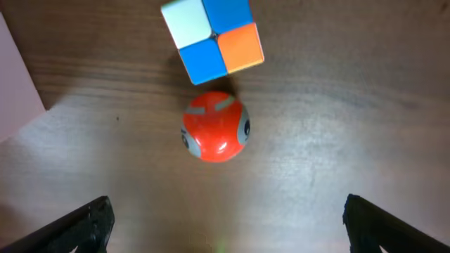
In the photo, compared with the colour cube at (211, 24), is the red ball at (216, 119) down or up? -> down
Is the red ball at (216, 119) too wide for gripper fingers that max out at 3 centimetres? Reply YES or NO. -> YES
